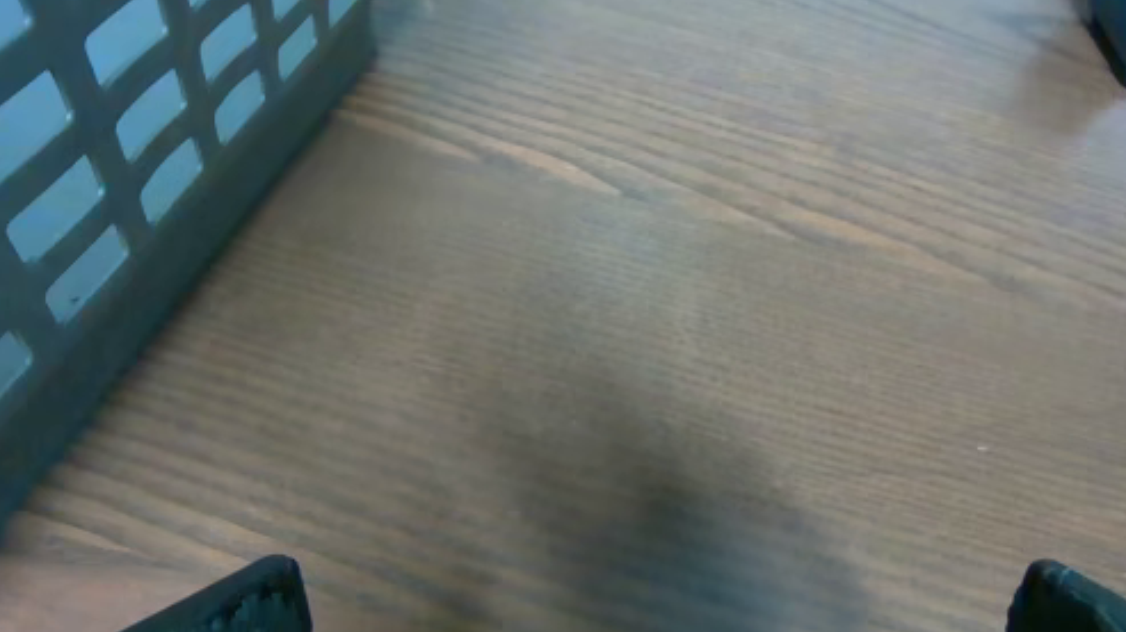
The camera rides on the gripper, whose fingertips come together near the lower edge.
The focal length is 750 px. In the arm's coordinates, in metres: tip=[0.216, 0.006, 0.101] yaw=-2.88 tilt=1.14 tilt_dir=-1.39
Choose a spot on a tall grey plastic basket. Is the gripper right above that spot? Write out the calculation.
Tall grey plastic basket: pixel (142, 53)
Spot straight below the gripper: below the image
Offset right in the image ~ -0.117 m
Offset up in the image ~ 0.126 m
Image right, in the arm's axes = (cos(yaw), sin(yaw)) = (cos(-2.88), sin(-2.88)) = (-0.966, -0.259)
Image up, in the arm's axes = (-sin(yaw), cos(yaw)) = (0.259, -0.966)
Move = offset right * image right + offset up * image up = -0.117 * (-0.966, -0.259) + 0.126 * (0.259, -0.966) = (0.146, -0.091) m
New position = tip + move = (0.216, 0.006) + (0.146, -0.091) = (0.362, -0.085) m
Length of the move = sqrt(0.146**2 + (-0.091)**2) = 0.172 m
Lined up (within 0.02 m)? 0.172 >= 0.02, so no
